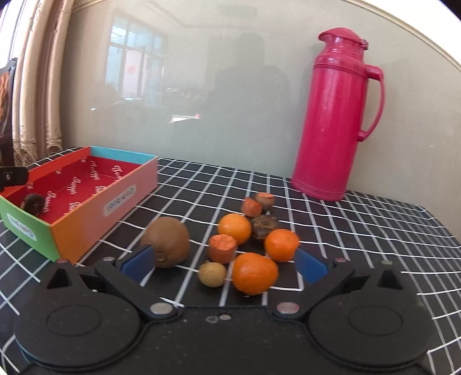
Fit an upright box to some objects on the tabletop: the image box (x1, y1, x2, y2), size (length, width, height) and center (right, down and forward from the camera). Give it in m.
1. small yellow longan: [198, 262, 226, 288]; [0.025, 0.016, 0.022]; [-0.017, 0.083, 0.185] m

